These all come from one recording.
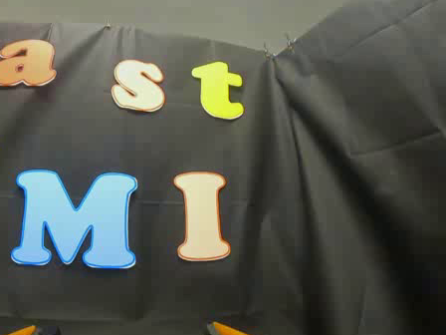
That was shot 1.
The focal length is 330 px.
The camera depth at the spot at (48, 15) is 76.1 inches.
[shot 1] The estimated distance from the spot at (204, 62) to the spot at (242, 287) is 35.9 inches.
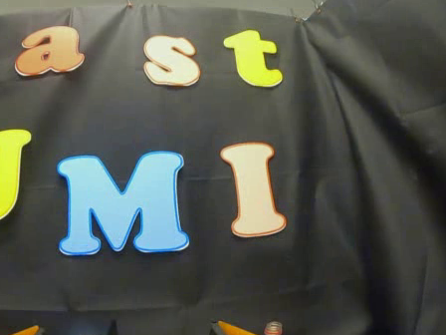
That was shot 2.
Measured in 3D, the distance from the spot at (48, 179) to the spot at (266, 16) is 42.9 inches.
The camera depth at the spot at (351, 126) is 39.6 inches.
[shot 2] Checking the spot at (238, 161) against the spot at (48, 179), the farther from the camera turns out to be the spot at (238, 161).
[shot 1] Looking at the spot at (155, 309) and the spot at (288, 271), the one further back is the spot at (288, 271).
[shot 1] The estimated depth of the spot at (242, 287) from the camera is 35.3 inches.
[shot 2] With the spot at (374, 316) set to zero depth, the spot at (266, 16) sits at 15.1 inches.
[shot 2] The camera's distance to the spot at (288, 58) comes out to 44.2 inches.
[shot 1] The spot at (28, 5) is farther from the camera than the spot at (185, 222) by 36.6 inches.
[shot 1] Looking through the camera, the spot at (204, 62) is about 47.0 inches away.
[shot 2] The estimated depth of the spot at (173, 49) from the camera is 39.2 inches.
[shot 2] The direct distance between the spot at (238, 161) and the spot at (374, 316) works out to 26.8 inches.
